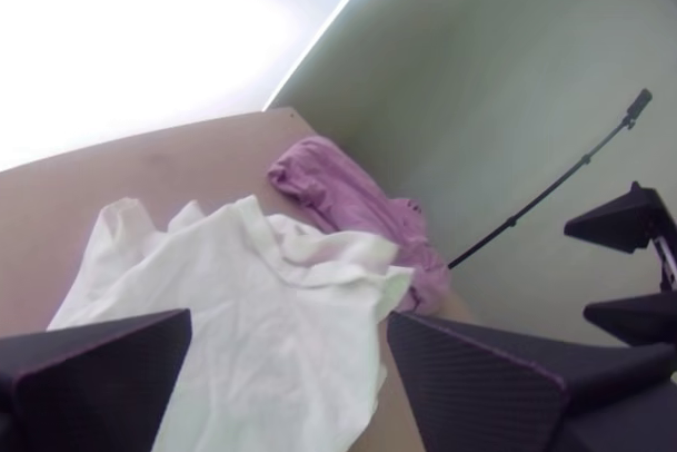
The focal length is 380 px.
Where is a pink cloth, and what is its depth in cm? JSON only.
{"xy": [316, 176], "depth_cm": 50.0}
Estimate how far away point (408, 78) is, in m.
1.626
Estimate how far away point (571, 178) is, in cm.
128.7
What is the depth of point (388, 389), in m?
0.374
